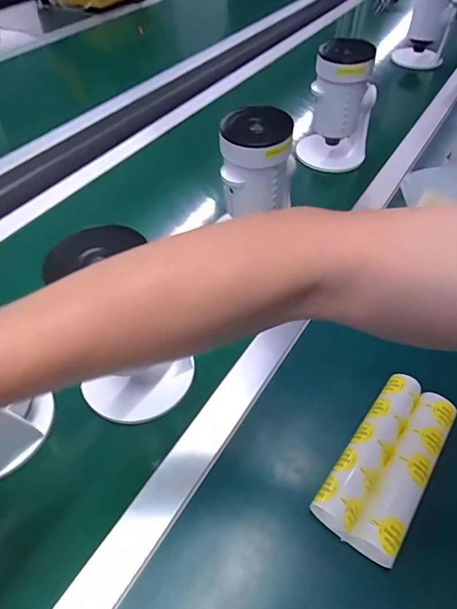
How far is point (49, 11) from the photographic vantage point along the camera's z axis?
127.7cm

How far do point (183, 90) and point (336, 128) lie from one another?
55.1 cm

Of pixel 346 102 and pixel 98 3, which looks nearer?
pixel 346 102

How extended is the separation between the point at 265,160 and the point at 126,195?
771 mm

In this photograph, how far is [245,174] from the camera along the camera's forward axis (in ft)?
1.620

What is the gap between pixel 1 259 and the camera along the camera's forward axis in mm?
1080

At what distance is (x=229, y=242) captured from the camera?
7.77 inches

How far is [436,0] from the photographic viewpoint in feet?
2.584

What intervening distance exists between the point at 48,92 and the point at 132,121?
242 mm

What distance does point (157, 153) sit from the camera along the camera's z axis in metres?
1.058

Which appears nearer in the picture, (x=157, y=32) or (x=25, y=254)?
(x=25, y=254)

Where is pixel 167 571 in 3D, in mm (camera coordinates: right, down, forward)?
(-50, 221, 344)

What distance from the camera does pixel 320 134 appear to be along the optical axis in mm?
725

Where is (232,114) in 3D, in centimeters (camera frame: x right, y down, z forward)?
(0.4, -22.6, 49.1)

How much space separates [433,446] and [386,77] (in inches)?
33.33

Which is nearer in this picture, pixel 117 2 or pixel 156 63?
pixel 117 2

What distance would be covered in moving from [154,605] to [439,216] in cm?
34.8

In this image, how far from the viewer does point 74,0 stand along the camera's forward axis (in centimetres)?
118.3

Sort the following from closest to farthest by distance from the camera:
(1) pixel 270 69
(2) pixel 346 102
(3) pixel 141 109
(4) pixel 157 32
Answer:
(2) pixel 346 102
(1) pixel 270 69
(3) pixel 141 109
(4) pixel 157 32

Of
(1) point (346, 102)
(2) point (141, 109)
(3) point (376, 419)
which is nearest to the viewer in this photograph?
(3) point (376, 419)

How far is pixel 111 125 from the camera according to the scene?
112.7 centimetres

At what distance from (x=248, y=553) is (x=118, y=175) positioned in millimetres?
1000

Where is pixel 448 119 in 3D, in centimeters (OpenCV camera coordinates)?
(43.8, -36.9, 82.7)
